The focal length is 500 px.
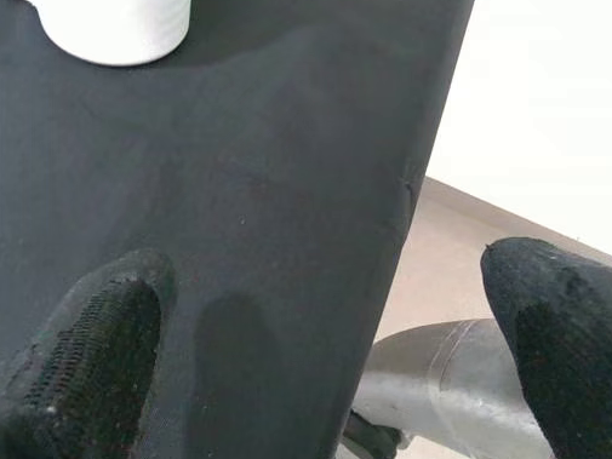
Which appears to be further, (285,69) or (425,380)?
(425,380)

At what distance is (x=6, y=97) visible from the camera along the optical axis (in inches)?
7.54

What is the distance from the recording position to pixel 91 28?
0.613ft

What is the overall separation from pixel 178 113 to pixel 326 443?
13.7cm

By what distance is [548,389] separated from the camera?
0.08 meters

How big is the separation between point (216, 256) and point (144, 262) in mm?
87

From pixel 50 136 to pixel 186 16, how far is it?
2.98 inches

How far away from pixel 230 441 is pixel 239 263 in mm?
59

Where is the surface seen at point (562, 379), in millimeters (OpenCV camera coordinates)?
(39, 23, 75)

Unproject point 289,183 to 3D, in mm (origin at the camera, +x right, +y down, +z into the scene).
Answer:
(-7, -18, 199)

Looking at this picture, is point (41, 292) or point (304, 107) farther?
point (304, 107)

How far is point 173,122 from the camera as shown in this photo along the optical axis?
0.20 m

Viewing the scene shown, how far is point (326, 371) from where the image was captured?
0.17 metres

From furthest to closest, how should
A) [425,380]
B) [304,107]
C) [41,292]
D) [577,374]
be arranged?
[425,380]
[304,107]
[41,292]
[577,374]

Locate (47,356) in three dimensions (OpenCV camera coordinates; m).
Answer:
(-0.035, 0.017, 0.067)

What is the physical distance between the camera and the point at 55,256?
167 mm

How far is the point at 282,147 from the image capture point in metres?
0.21

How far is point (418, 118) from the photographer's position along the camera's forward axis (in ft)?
0.76

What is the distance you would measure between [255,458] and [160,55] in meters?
0.16

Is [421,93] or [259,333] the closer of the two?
[259,333]

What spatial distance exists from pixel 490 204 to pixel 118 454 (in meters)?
1.11

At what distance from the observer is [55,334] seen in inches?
2.81

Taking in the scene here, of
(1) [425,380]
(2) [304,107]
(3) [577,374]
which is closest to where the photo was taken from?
(3) [577,374]
